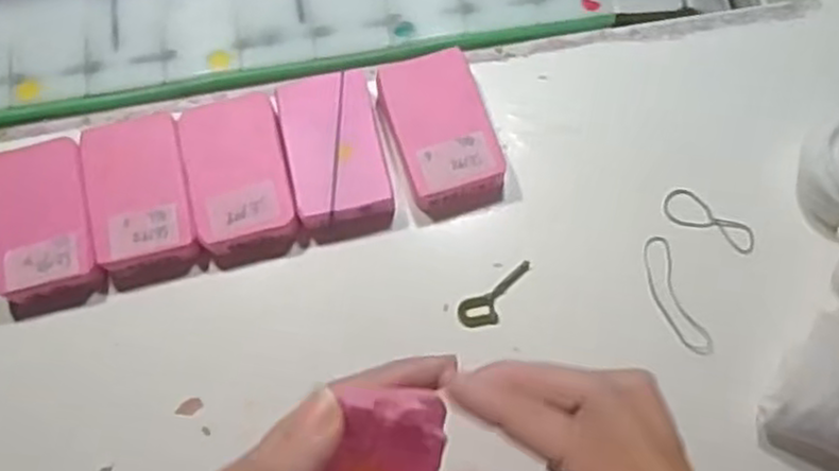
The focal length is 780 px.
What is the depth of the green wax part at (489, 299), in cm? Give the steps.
Edge pixels: (457, 315), (530, 267)
True span ≈ 4.0 cm
Span in the image = sqrt((530 - 457)^2 + (315 - 267)^2) = 87 px
Distance from the camera = focal length * true span / span in the image = 780 * 4.0 / 87 = 35.9 cm
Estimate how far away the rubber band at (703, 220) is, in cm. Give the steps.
Edge pixels: (663, 197), (755, 242)
True span ≈ 4.8 cm
Span in the image = sqrt((755 - 663)^2 + (242 - 197)^2) = 102 px
Distance from the camera = focal length * true span / span in the image = 780 * 4.8 / 102 = 36.7 cm
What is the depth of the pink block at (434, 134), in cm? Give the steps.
Edge pixels: (413, 59), (469, 211)
True span ≈ 7.8 cm
Span in the image = sqrt((469 - 413)^2 + (211 - 59)^2) = 162 px
Distance from the camera = focal length * true span / span in the image = 780 * 7.8 / 162 = 37.6 cm
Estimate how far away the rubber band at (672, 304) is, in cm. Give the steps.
Edge pixels: (649, 237), (702, 355)
True span ≈ 5.9 cm
Span in the image = sqrt((702 - 649)^2 + (355 - 237)^2) = 129 px
Distance from the camera = focal length * true span / span in the image = 780 * 5.9 / 129 = 35.7 cm
